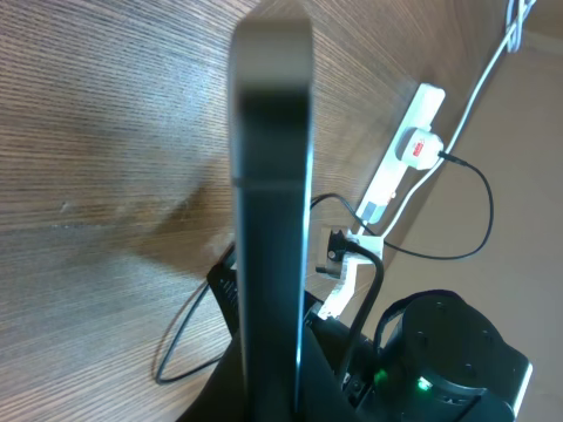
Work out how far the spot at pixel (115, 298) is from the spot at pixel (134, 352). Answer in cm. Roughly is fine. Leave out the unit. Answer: 7
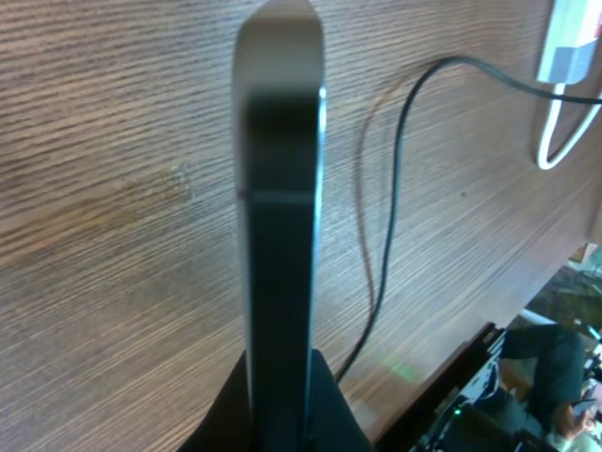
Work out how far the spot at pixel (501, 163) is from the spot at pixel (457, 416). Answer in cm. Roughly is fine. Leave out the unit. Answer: 28
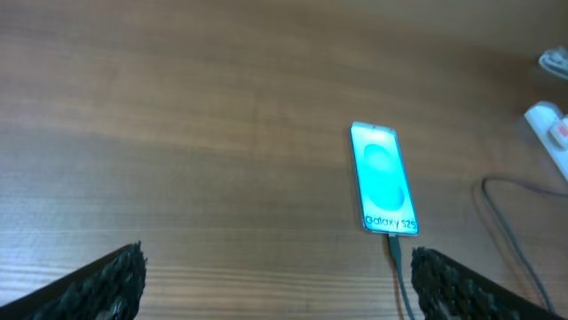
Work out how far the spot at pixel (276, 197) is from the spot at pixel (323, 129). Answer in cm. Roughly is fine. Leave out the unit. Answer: 12
